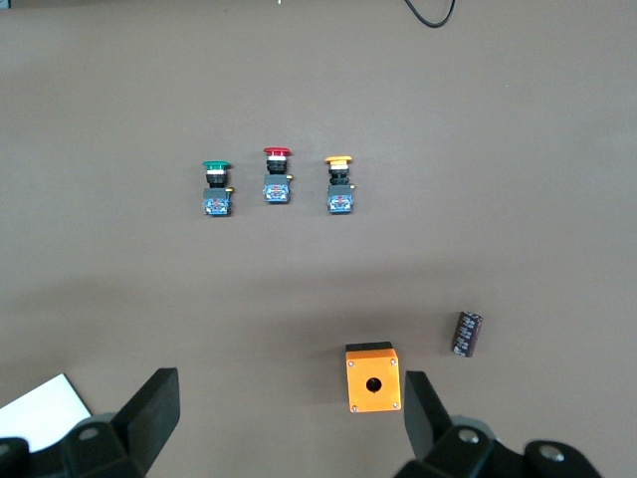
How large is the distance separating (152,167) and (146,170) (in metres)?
0.01

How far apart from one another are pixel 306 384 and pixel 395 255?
0.812ft

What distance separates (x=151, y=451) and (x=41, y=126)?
64.4 cm

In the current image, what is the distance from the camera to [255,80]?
567 millimetres

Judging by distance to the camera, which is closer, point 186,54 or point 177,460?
point 186,54

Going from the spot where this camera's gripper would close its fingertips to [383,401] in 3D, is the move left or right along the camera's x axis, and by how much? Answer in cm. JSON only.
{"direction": "right", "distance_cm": 9.9}

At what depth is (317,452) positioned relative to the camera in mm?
616

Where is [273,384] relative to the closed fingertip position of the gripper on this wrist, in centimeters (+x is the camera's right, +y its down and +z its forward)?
(-6.5, 16.9, 44.5)

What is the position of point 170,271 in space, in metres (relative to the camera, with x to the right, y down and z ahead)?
(-0.235, 0.048, 0.600)

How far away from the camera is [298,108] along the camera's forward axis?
56.9 centimetres

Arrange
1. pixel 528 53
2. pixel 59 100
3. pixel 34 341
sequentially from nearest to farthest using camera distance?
pixel 528 53 → pixel 59 100 → pixel 34 341

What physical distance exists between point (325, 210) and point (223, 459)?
1.439 ft

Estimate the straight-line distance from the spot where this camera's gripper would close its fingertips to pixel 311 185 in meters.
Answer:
0.44

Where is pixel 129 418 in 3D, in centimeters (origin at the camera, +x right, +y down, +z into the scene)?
(-5.7, 5.4, 11.5)

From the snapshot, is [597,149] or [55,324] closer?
[597,149]

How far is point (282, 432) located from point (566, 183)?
580 millimetres

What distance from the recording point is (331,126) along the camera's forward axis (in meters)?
0.57

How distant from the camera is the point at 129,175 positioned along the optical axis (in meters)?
0.59

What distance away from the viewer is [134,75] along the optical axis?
0.57 m

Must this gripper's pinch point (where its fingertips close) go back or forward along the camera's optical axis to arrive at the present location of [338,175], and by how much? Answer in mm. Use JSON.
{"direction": "forward", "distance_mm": 389}

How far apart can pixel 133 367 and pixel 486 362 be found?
55.8cm

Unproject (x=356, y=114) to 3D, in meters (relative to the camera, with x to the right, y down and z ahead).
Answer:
(0.053, -0.186, 0.566)

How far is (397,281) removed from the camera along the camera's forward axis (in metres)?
0.59

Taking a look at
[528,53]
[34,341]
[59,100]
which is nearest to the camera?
[528,53]

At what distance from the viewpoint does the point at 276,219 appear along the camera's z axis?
58.5cm

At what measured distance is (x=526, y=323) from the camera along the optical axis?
1.911ft

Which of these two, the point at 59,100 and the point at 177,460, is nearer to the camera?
the point at 59,100
